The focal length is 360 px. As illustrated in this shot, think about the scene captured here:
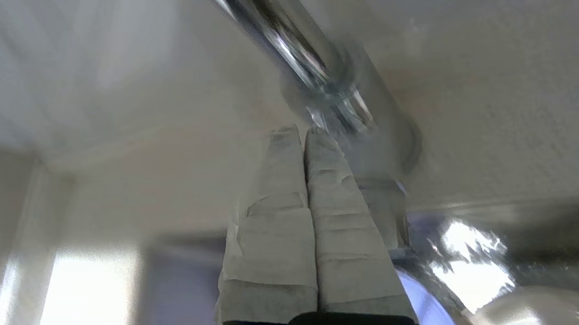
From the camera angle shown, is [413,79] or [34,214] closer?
[413,79]

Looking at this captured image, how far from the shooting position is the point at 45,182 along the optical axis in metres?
0.436

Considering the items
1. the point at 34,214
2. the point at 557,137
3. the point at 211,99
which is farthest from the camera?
the point at 34,214

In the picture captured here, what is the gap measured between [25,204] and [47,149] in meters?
0.077

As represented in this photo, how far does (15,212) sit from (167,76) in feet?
0.939

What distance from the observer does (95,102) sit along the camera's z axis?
13.55 inches

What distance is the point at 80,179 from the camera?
1.404 ft

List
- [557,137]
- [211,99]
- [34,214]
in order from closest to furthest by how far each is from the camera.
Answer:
[557,137], [211,99], [34,214]

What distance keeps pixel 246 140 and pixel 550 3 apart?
221 millimetres

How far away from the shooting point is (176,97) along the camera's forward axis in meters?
0.317

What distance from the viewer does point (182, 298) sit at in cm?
38.9

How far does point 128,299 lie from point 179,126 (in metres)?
0.173

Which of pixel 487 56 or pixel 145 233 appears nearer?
pixel 487 56

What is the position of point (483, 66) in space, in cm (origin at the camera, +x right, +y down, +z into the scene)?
(12.2, -6.1, 23.4)

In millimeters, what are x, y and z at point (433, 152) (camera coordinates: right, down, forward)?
(92, -7, 237)

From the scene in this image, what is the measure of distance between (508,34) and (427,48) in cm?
4.5

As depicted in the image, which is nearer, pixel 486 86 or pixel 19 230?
pixel 486 86

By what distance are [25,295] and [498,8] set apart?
0.527 meters

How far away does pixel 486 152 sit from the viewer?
222mm

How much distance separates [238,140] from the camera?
31.8cm

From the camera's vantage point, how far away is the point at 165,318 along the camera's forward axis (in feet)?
1.205

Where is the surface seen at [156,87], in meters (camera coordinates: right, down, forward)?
(-0.119, -0.067, 0.314)

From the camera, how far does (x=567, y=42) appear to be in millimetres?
214
